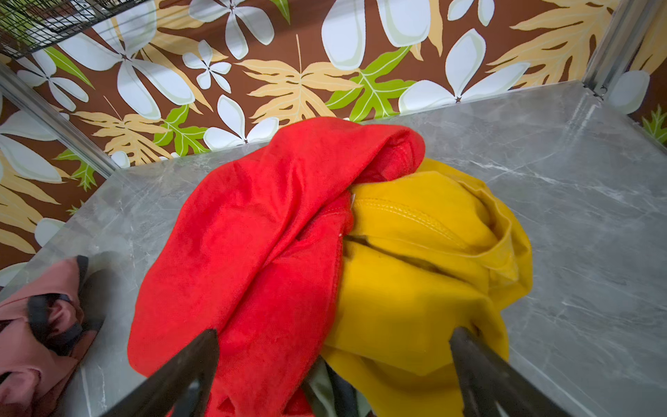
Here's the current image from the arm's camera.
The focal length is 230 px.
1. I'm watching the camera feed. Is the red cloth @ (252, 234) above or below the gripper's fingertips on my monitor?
above
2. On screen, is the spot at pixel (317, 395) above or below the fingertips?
below
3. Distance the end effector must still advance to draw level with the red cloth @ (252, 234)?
approximately 3.1 inches
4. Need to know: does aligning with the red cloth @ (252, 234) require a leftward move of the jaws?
yes
